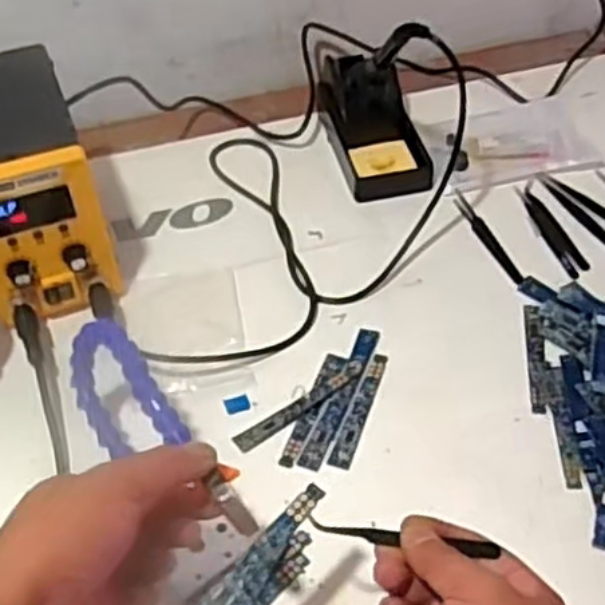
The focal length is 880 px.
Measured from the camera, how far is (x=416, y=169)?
0.756 meters

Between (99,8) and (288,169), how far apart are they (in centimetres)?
21.8

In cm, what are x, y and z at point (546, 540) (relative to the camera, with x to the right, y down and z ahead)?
(15.1, 14.6, 53.3)

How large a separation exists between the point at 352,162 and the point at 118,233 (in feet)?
0.677

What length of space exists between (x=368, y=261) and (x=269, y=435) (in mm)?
177

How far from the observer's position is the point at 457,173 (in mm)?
765

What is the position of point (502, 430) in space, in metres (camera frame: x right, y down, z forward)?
(0.136, 0.087, 0.594)

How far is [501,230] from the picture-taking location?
2.362ft

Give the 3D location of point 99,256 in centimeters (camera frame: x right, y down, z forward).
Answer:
(-14.8, -3.3, 65.4)

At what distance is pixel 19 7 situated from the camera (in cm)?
77.1

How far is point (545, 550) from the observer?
0.528 m

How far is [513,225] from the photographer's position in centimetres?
72.4

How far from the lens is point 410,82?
35.13 inches

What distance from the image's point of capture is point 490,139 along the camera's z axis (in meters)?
0.776

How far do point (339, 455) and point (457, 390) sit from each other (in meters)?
0.102

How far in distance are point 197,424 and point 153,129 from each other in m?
0.367

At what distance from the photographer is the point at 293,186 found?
2.513 feet

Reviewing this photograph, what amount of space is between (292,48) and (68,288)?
365 millimetres
